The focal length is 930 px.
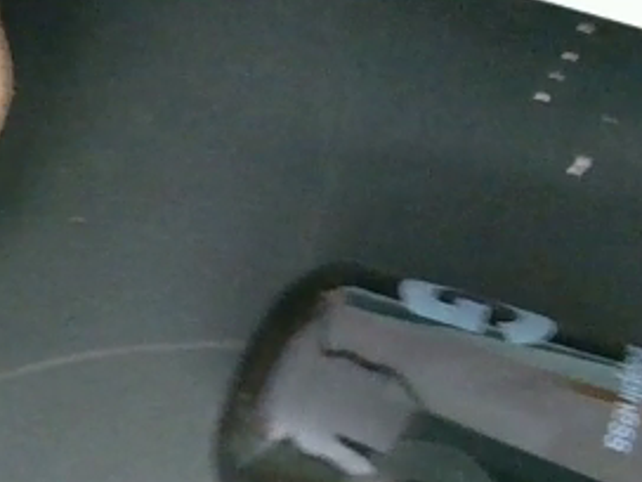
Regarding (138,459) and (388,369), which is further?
(138,459)

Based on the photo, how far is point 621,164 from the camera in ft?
0.82

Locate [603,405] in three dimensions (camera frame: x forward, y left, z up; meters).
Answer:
(0.162, -0.048, -0.028)

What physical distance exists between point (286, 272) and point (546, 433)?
103 millimetres

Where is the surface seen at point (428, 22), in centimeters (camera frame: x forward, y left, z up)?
(25.2, -2.8, 5.8)

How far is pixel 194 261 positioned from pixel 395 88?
70 millimetres

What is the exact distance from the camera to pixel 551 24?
25.2 centimetres

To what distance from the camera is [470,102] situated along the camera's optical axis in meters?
0.25

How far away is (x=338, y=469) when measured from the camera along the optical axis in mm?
169

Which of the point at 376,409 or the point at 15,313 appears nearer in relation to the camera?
the point at 376,409

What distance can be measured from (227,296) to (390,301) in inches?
2.96

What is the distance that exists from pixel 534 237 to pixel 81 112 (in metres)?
0.13

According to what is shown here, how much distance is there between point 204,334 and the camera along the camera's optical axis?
9.73 inches

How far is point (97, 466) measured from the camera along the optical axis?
0.803 ft

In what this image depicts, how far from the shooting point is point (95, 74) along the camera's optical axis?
25.0 centimetres

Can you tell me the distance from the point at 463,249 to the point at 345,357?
83 mm

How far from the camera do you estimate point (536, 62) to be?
25.2 cm

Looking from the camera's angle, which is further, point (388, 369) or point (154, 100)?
point (154, 100)

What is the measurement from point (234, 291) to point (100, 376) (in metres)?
0.04

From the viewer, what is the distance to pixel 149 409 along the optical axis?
24.6 cm

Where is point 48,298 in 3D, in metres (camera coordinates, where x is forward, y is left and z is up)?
(0.247, 0.075, -0.016)
